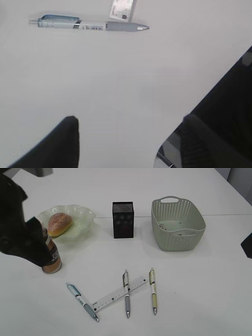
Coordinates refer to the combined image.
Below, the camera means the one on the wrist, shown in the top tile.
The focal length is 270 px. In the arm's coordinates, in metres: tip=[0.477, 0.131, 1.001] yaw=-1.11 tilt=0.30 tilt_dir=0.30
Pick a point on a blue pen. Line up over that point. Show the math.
Blue pen: at (87, 24)
Spot straight below the gripper: (120, 75)
Offset right in the image: about -0.041 m
Offset up in the image: about 0.064 m
Image right, in the arm's axes = (cos(yaw), sin(yaw)) = (cos(-1.11), sin(-1.11)) = (0.445, -0.896)
Image up, in the arm's axes = (-sin(yaw), cos(yaw)) = (0.896, 0.445)
Move = offset right * image right + offset up * image up = -0.041 * (0.445, -0.896) + 0.064 * (0.896, 0.445) = (0.039, 0.065) m
Target = tip + move = (0.477, 0.131) + (0.039, 0.065) = (0.516, 0.196) m
Distance to move = sqrt(0.039^2 + 0.065^2) = 0.076 m
Lined up already (within 0.02 m)? 0.076 >= 0.02, so no
